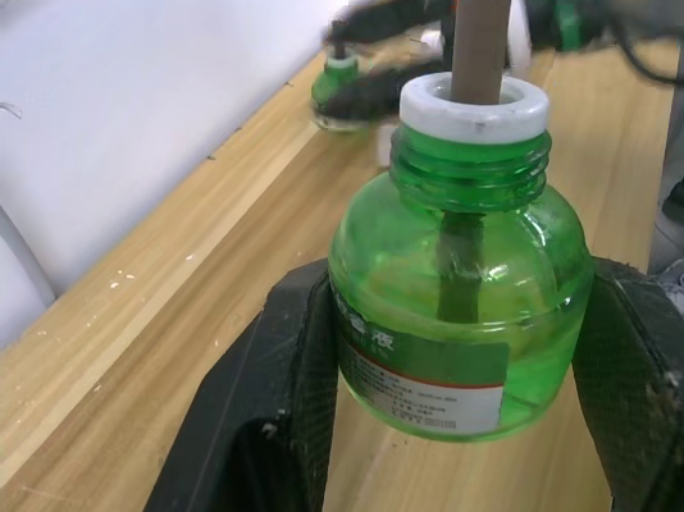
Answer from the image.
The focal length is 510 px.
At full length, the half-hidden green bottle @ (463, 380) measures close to 0.056 meters.
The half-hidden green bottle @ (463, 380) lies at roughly 0.072 meters from the camera.
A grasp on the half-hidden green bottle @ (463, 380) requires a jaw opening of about 0.040 meters.
